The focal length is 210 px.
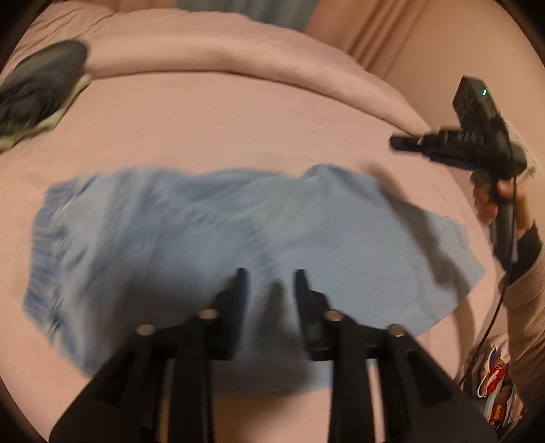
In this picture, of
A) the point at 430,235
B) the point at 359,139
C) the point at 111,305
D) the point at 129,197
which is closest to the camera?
the point at 111,305

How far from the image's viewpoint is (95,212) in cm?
12.4

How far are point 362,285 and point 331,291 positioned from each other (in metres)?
0.038

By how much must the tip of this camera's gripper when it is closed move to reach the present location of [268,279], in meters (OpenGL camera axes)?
(-0.004, -0.009, -0.025)

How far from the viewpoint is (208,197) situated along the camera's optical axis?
178mm

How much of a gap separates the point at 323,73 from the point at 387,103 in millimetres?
265

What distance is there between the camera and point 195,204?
0.169 meters

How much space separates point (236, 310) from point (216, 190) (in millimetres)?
124

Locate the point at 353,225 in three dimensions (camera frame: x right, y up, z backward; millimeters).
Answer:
(89, -4, -223)

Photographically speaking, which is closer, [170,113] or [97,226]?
[97,226]

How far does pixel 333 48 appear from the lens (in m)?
0.851

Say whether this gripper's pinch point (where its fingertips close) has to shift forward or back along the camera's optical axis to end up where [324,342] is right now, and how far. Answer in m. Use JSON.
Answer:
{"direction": "back", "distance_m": 0.062}

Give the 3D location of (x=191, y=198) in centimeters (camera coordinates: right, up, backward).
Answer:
(-7.1, 2.0, -17.0)

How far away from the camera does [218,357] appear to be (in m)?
0.068

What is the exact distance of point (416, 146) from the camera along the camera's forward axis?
19.3 cm

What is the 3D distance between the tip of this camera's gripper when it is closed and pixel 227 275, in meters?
0.037

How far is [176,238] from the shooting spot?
0.147m

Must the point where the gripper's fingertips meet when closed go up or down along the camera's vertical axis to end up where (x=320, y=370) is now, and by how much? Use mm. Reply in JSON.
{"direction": "down", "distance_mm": 77}

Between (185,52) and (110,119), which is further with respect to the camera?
(185,52)

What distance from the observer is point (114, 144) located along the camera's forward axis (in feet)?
0.589

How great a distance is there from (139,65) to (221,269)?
1.491 ft

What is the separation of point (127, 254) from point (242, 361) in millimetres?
108

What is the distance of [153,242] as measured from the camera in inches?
5.38

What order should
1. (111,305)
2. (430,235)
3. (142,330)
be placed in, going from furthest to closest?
(430,235), (111,305), (142,330)

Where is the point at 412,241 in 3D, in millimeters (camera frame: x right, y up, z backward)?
(202, -28, -256)

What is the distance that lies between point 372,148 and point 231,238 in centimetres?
36.7

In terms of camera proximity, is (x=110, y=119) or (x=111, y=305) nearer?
(x=111, y=305)
